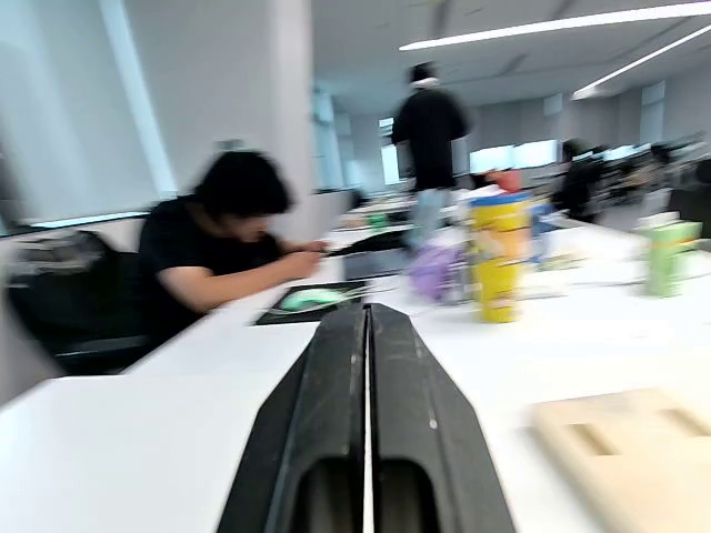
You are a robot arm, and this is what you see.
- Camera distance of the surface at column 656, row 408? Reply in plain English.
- Estimated at 32.8 cm.
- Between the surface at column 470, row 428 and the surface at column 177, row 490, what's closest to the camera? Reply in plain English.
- The surface at column 470, row 428 sits closer.
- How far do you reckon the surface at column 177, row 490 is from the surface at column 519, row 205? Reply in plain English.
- Somewhere around 53.4 cm.
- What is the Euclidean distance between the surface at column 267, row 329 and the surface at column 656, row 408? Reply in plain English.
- 57.3 cm or so.
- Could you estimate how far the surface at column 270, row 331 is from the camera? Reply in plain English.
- I'd say 63.7 cm.
